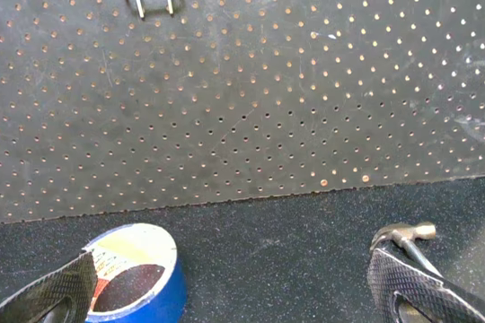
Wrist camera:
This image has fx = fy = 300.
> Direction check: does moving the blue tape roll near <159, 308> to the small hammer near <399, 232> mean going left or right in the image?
Right.
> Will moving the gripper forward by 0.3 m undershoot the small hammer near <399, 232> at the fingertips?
Nope.
